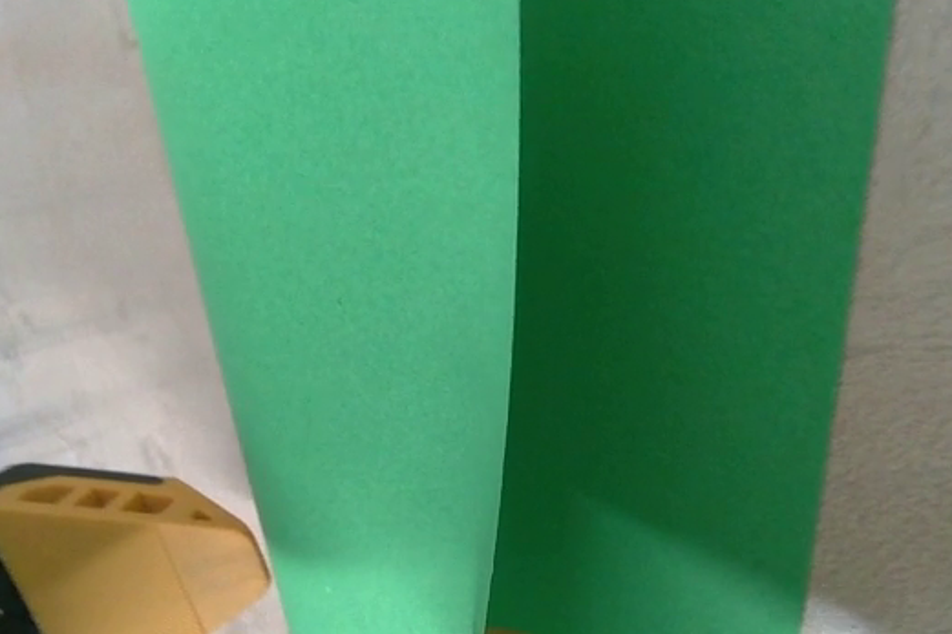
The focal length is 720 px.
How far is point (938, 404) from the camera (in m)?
0.074
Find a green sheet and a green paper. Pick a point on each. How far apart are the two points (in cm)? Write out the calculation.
Green sheet: at (680, 181), depth ≈ 8.4 cm
Green paper: at (700, 105), depth ≈ 8.0 cm
Gap across the image ≈ 0.7 cm
Depth gap = 8.4 − 8.0 = 0.4 cm
Total distance = √(gap across the image² + depth gap²) = √(0.7² + 0.4²) = 0.8 cm
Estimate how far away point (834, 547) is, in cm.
8.8
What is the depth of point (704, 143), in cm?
8.1
